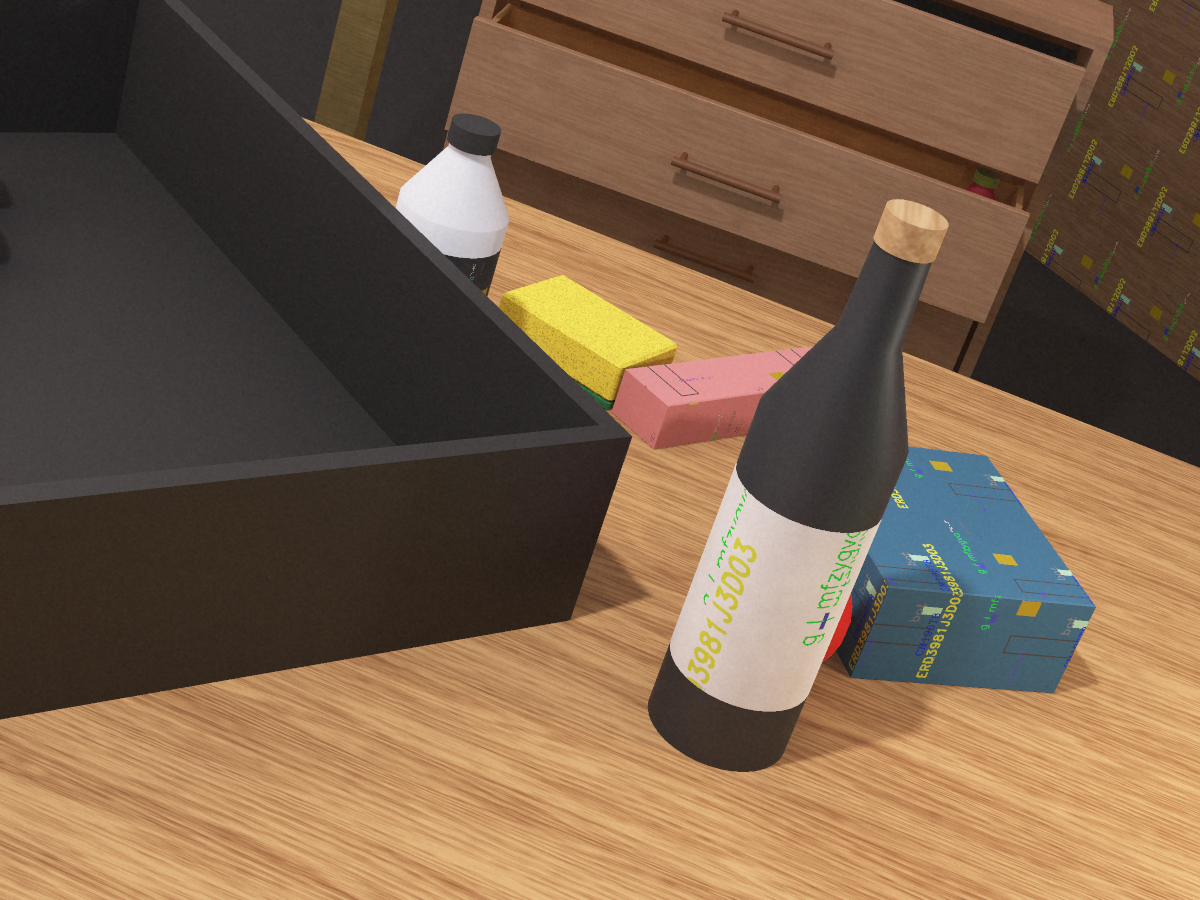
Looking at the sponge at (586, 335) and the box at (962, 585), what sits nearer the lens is the box.
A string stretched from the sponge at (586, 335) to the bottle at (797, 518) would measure 40 centimetres.
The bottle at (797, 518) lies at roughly 98 centimetres from the camera.
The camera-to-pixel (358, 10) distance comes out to 292 centimetres.
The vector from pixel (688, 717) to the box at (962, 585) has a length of 20 centimetres.
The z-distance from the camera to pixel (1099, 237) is 405 centimetres.
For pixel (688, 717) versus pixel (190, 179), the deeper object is pixel (190, 179).
